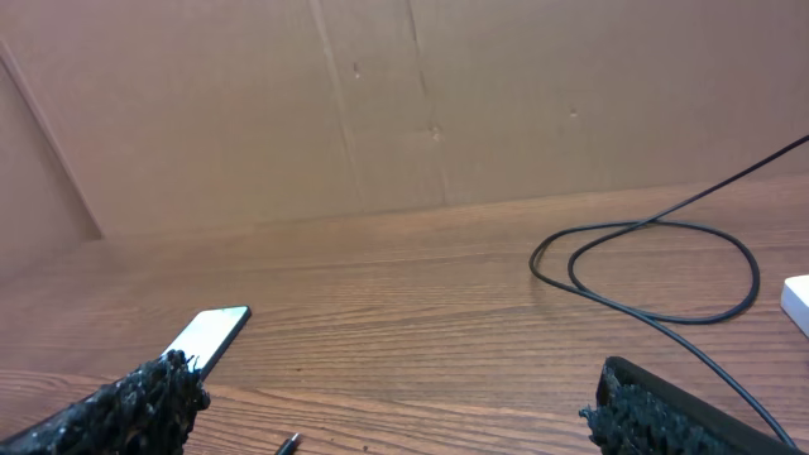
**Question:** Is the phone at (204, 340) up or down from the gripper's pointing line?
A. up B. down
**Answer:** B

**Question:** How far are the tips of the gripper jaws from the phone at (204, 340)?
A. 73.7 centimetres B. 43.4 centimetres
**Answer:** B

